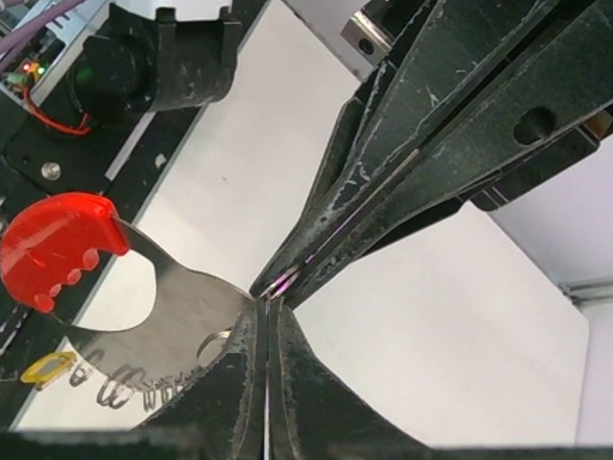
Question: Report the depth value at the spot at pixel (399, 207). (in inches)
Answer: Roughly 6.0 in

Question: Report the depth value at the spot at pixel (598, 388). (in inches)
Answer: Roughly 35.7 in

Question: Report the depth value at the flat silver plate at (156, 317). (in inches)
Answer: Roughly 7.1 in

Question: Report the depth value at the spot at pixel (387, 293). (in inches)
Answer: Roughly 27.1 in

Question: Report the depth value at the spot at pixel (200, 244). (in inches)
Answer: Roughly 21.4 in

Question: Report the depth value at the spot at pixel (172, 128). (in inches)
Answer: Roughly 21.7 in

